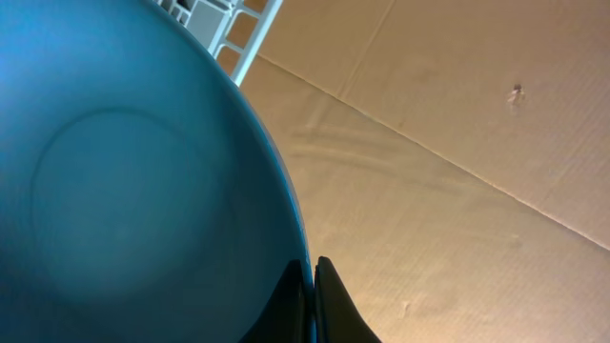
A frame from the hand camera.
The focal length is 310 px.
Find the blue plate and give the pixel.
<115, 191>
